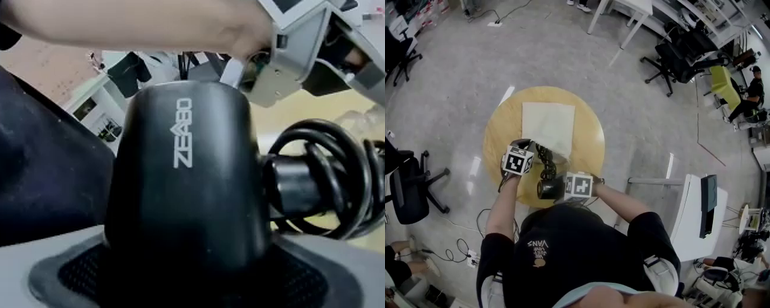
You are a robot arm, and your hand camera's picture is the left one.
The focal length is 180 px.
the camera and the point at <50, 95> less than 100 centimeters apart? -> no
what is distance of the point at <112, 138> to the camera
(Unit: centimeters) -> The point at <112, 138> sits about 229.0 centimeters away.
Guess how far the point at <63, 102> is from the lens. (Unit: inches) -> About 78.3 inches from the camera.
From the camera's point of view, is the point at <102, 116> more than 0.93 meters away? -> yes
